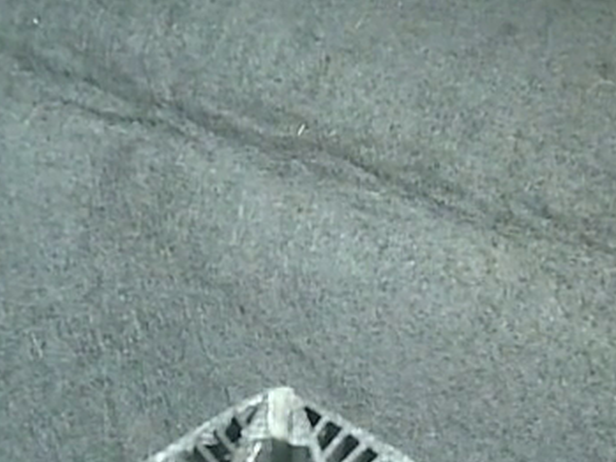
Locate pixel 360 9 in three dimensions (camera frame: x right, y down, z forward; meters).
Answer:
(0.014, -0.056, 0.207)

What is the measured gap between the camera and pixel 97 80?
194 mm

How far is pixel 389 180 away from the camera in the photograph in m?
0.187

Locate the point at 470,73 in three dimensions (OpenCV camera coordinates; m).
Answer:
(0.041, -0.039, 0.202)

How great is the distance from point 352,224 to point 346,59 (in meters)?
0.045

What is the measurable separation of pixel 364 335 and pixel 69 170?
0.075 m

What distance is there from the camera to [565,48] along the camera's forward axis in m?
0.207

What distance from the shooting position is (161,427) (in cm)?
16.0

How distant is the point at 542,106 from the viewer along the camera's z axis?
0.199 meters

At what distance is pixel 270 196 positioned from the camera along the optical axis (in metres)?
0.184

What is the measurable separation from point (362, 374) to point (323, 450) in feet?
0.183

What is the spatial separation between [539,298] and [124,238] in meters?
0.092

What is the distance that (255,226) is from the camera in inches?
7.09

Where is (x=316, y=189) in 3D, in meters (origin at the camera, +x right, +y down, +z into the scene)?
(0.002, -0.009, 0.185)

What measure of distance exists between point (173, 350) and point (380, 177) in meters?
0.062

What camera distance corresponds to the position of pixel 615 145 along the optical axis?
0.196 m

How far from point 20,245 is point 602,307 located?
12.8 centimetres

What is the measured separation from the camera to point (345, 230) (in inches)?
7.13
